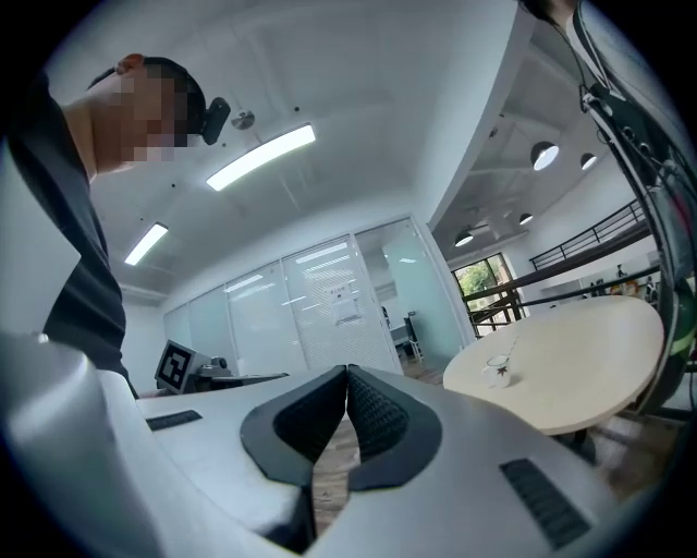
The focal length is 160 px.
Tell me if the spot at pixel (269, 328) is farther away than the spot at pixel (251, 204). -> no
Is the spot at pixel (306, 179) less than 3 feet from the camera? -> no
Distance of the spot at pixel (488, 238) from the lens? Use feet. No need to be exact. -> 14 feet
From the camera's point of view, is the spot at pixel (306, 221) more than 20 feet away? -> no
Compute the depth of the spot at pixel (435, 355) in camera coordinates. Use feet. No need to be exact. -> 8 feet
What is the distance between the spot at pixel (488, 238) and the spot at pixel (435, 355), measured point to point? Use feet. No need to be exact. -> 15 feet
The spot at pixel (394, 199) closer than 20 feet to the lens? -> yes
